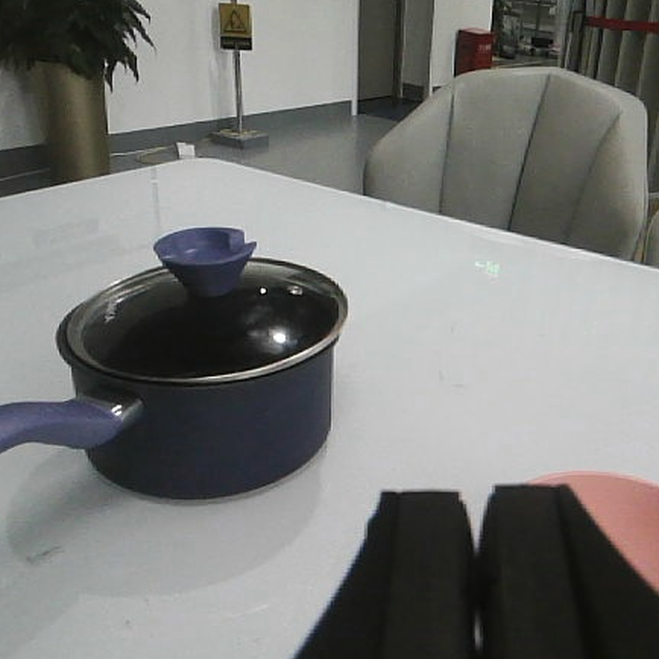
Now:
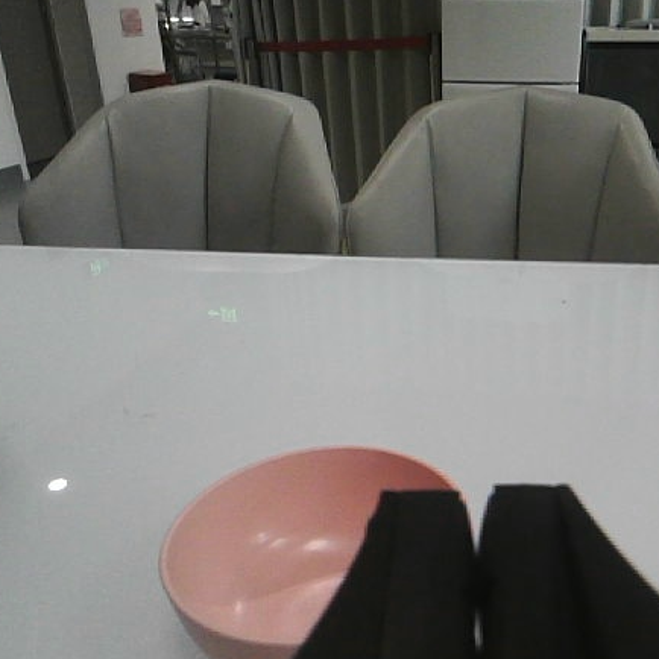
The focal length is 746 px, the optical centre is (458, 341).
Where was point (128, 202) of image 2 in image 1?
[453, 170]
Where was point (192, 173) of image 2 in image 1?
[513, 153]
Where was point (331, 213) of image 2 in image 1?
[636, 215]
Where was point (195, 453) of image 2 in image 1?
[493, 432]
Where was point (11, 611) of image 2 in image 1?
[345, 527]
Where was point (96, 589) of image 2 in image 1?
hidden
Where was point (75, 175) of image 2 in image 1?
[416, 139]
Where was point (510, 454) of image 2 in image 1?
out of view
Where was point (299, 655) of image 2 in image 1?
on the gripper
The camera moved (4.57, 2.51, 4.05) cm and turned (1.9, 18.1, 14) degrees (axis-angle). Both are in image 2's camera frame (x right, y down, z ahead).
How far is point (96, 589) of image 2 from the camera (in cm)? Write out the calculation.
Same point in image 1: hidden, so can't triangulate
Depth ≈ 38.2 cm
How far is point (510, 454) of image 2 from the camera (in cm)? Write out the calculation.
Same point in image 1: out of view, so can't triangulate
Depth ≈ 49.5 cm
